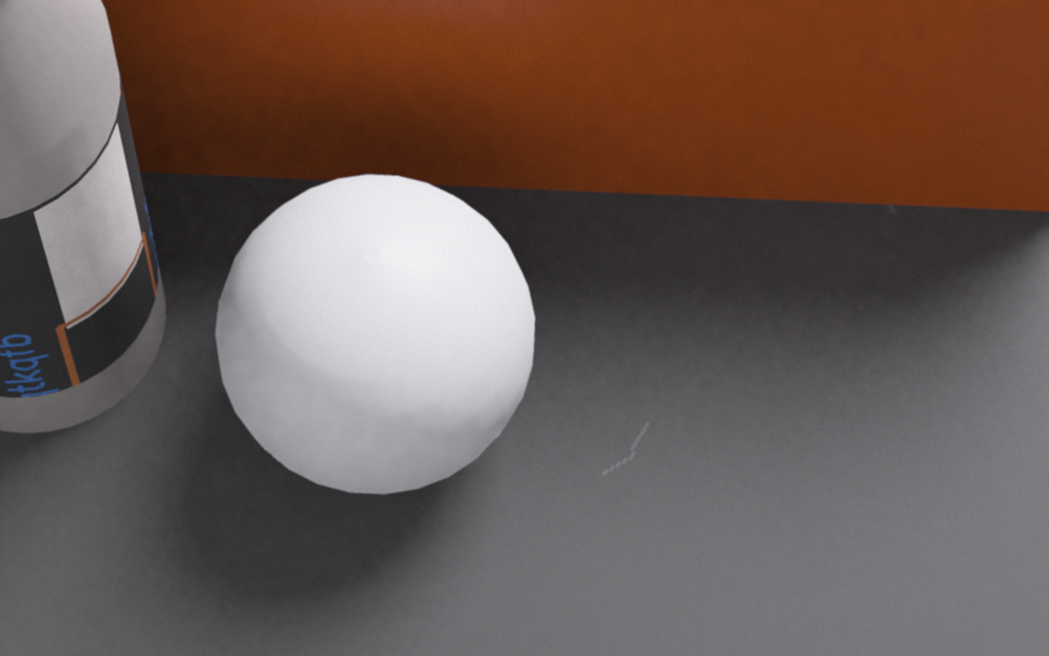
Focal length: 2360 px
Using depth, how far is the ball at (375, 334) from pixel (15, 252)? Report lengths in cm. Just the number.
6.0

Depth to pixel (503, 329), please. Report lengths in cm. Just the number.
40.6

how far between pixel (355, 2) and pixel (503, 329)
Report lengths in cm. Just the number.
6.4

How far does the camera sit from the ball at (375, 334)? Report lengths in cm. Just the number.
39.4

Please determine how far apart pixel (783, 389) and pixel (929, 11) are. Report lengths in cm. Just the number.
8.0

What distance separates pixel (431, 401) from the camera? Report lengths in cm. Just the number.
39.9

